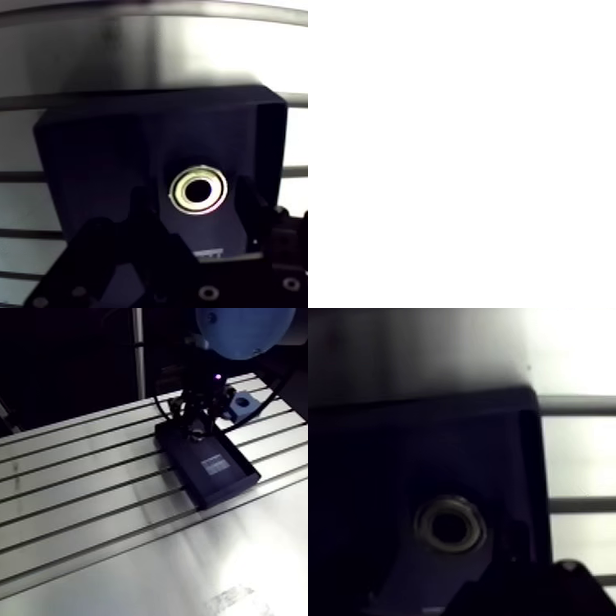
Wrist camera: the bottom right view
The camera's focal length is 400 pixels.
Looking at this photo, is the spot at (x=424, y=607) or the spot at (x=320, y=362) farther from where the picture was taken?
spot at (x=424, y=607)

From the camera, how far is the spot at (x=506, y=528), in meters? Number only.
0.158

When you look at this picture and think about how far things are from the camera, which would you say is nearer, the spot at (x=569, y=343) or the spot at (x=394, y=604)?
spot at (x=569, y=343)

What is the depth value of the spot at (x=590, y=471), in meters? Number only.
0.179

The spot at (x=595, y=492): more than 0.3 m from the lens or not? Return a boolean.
False

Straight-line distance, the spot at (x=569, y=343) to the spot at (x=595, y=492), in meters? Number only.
0.072

